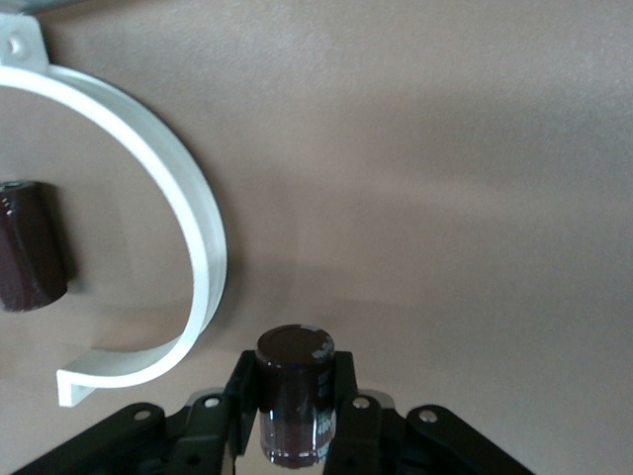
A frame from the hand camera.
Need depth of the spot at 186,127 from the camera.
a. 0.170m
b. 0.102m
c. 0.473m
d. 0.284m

a

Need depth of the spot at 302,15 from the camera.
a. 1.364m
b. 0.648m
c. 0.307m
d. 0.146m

d

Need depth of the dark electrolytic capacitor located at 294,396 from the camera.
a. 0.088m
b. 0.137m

b

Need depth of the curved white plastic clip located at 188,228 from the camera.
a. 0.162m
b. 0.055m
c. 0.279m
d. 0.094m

a

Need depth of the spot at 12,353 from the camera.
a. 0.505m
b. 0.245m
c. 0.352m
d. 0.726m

b

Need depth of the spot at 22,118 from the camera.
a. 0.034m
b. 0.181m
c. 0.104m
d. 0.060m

b

